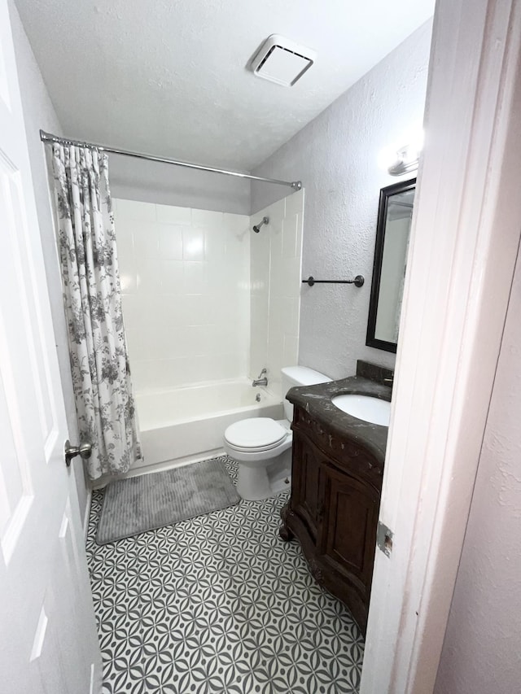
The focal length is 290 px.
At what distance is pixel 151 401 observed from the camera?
107 inches

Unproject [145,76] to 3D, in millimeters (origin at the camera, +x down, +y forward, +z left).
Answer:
(-1384, 1478, 590)

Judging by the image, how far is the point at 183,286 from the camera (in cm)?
272

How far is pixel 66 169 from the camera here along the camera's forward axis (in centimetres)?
158

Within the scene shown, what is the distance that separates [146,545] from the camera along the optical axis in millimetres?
1604

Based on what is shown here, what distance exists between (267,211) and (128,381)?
178 centimetres

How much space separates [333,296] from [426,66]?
1070 mm

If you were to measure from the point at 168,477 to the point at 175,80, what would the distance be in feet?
8.06

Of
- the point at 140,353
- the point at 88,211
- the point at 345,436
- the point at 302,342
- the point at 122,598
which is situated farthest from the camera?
the point at 140,353

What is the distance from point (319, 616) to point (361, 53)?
2.54m

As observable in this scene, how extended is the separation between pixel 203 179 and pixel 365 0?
5.95ft

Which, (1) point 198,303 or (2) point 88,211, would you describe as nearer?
(2) point 88,211

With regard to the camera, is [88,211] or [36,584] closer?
[36,584]

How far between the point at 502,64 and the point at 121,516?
232 centimetres

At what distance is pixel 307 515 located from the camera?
4.68 ft

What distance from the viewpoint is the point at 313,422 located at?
4.15 ft

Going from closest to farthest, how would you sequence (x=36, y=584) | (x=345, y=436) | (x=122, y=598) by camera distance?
(x=36, y=584) → (x=345, y=436) → (x=122, y=598)

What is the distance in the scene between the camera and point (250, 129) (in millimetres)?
1971

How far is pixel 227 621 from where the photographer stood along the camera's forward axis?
1244mm

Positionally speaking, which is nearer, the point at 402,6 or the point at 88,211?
the point at 402,6

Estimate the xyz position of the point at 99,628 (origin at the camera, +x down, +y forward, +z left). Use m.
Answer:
(1.18, 1.21, 0.68)

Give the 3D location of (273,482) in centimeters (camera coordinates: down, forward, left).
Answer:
(97, 206, -10)

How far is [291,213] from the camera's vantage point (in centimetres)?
215
